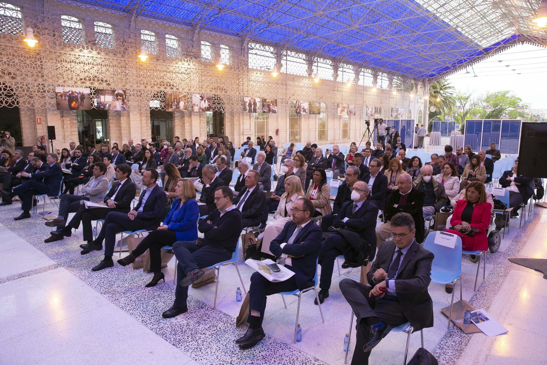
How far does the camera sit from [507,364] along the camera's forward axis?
2.81 meters

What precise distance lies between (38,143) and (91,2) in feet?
18.0

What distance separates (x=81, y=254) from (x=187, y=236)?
2129mm

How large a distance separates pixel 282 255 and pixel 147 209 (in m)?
2.31

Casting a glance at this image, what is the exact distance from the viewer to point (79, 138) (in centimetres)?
1387

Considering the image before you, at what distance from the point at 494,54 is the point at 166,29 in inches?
972

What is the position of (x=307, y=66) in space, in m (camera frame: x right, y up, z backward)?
(2.15, 7.28, -22.03)

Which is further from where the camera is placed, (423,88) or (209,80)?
(423,88)

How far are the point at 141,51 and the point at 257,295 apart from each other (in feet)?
40.7

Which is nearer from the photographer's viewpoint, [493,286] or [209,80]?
[493,286]

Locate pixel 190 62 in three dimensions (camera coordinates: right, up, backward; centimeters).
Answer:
(-378, 547, -1598)

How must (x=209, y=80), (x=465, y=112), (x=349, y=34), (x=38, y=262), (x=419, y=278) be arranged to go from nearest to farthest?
(x=419, y=278)
(x=38, y=262)
(x=209, y=80)
(x=349, y=34)
(x=465, y=112)

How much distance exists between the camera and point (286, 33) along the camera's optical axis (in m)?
18.9

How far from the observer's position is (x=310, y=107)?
22.6 m

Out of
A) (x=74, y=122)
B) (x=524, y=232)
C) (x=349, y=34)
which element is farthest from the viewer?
(x=349, y=34)

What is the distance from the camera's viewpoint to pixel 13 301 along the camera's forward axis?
3893 millimetres

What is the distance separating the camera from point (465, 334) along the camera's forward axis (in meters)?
3.24

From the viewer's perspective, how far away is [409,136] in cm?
2286

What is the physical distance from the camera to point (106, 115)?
48.6 feet

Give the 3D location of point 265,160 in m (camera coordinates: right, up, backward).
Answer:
(-0.25, 0.74, -11.66)

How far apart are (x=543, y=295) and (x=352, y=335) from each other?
248cm

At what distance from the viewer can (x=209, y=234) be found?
3732 millimetres

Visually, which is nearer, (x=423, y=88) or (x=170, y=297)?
(x=170, y=297)
